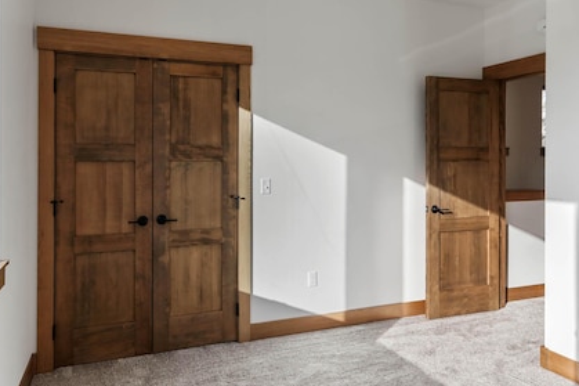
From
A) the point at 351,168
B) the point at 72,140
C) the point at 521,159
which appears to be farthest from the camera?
the point at 521,159

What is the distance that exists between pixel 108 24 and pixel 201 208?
1.43m

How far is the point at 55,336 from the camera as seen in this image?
3.15m

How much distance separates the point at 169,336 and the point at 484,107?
10.9 feet

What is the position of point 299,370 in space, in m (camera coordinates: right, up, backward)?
(0.06, -1.15, -3.23)

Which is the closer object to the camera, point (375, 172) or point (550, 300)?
point (550, 300)

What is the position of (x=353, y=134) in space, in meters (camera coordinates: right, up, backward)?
(0.52, 0.48, -4.12)

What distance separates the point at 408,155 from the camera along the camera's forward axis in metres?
4.37

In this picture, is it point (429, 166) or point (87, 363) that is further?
point (429, 166)

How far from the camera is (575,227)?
3.20 metres

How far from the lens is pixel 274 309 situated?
3.83m

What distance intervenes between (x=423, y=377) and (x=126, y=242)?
214cm

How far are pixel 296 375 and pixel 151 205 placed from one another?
4.93 feet

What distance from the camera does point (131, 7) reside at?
3.30 meters

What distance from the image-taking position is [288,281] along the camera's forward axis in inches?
153

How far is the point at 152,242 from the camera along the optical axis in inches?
135

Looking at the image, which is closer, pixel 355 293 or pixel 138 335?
pixel 138 335

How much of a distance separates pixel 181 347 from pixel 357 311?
148 cm

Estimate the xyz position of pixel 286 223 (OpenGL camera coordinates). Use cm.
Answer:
(-3, -24, -386)

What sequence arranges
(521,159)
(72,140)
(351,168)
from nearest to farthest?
1. (72,140)
2. (351,168)
3. (521,159)

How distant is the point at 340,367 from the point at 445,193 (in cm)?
189

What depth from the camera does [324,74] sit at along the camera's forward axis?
3.97 metres

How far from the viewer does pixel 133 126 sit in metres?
3.33
